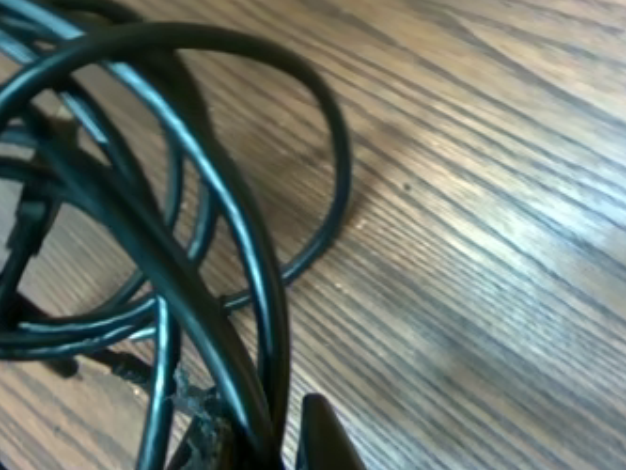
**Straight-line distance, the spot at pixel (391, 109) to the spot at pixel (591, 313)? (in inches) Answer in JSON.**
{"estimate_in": 3.1}

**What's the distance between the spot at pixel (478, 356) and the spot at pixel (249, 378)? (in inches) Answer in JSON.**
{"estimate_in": 3.9}

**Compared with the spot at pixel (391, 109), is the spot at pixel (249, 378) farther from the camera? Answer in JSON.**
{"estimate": false}

